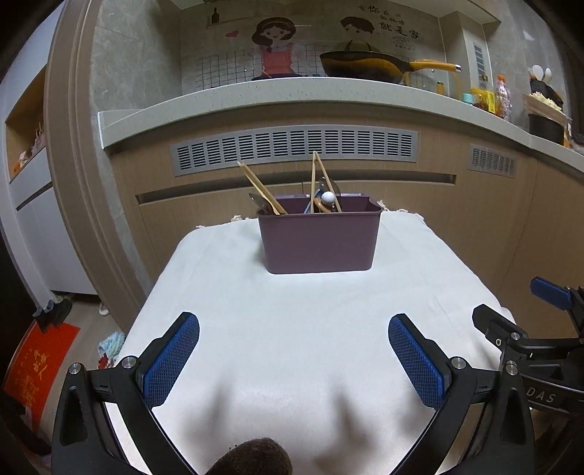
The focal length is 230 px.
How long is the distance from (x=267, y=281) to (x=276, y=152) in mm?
284

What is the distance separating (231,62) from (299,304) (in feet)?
3.46

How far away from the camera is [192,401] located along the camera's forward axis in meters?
0.18

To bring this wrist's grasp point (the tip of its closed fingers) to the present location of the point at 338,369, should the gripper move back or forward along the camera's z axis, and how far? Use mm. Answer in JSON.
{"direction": "forward", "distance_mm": 85}

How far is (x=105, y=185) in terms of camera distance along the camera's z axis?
41.2 centimetres

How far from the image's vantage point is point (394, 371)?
0.20 meters

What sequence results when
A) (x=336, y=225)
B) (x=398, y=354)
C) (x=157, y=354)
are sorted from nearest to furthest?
1. (x=157, y=354)
2. (x=398, y=354)
3. (x=336, y=225)

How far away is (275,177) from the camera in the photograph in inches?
19.63

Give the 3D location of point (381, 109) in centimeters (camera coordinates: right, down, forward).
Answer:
(20.1, -31.0, 41.0)

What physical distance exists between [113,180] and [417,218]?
0.81 m

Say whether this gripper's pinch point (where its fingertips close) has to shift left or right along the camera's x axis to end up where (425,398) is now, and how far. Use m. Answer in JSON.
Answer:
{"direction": "right", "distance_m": 0.053}

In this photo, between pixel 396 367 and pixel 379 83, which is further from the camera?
pixel 379 83

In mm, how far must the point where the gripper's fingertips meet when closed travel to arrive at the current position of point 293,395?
132

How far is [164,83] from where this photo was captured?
24.44 inches

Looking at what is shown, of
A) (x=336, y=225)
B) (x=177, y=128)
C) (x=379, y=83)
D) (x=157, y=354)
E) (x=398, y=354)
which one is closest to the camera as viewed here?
(x=157, y=354)

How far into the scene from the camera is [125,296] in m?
0.50

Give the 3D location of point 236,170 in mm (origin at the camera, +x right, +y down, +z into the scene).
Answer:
(-127, -173, 476)

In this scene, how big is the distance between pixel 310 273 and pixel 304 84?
0.37 meters

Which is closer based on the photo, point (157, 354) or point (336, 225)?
point (157, 354)

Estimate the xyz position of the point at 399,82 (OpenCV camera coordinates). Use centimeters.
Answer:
(37.1, -57.3, 56.0)

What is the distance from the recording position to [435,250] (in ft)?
1.30

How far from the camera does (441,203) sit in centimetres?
52.9

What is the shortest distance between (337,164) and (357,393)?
446 millimetres

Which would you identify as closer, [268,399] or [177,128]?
[268,399]

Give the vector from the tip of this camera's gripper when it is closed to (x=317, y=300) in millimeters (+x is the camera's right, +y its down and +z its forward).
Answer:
(36, 41, 182)

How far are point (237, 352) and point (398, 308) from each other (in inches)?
8.71

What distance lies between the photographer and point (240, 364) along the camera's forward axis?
0.23 meters
